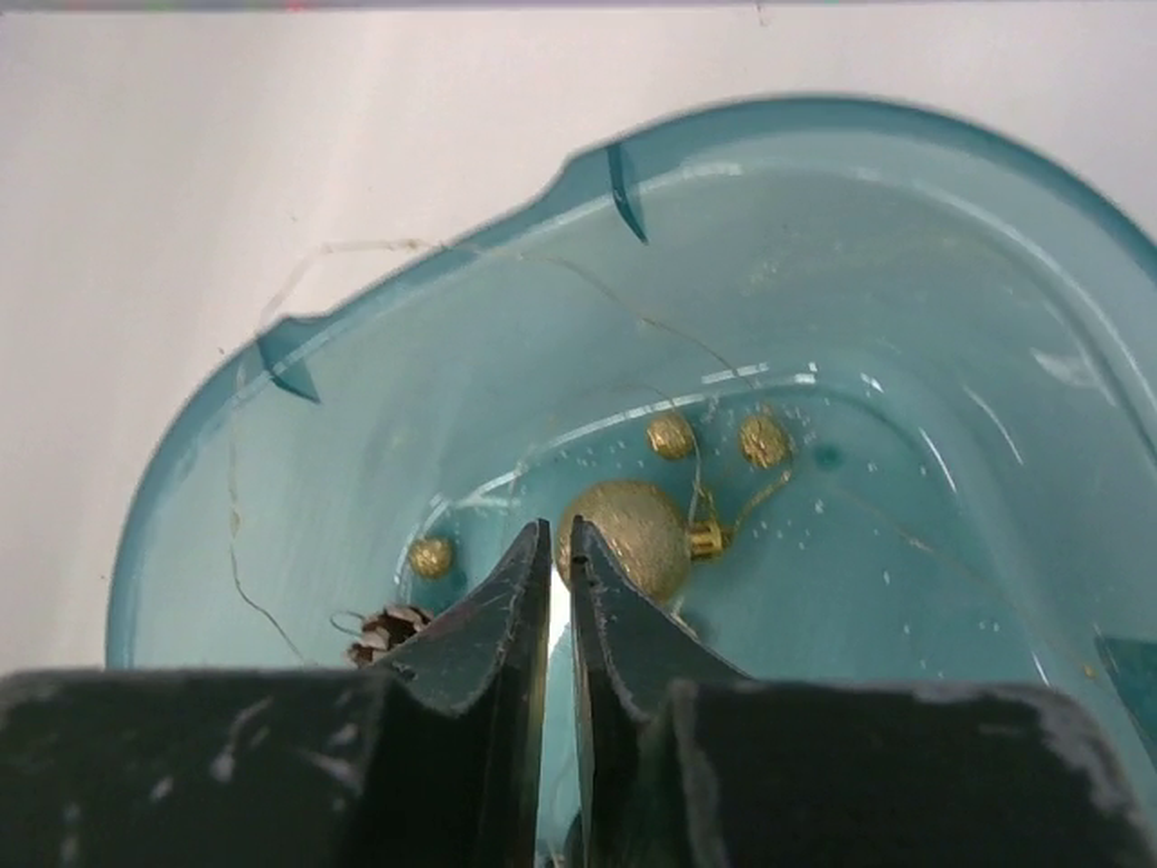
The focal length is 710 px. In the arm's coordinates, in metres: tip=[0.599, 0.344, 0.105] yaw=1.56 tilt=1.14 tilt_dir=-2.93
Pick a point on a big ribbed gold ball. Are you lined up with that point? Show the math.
Big ribbed gold ball: at (640, 523)
Where the gripper would land if it went straight down: (628, 547)
Gap right in the picture: about 0.003 m
Gap up in the picture: about 0.006 m
Picture right, in the arm's axes = (cos(yaw), sin(yaw)) = (cos(1.56), sin(1.56)) = (0.011, 1.000)
Picture up, in the arm's axes = (-sin(yaw), cos(yaw)) = (-1.000, 0.011)
Move = gap right * picture right + gap up * picture up = 0.003 * (0.011, 1.000) + 0.006 * (-1.000, 0.011) = (-0.006, 0.003) m
New position = tip + move = (0.599, 0.344) + (-0.006, 0.003) = (0.593, 0.347) m
Length of the move = sqrt((-0.006)^2 + 0.003^2) = 0.007 m
Lined up (within 0.02 m)? 0.007 < 0.02, so yes
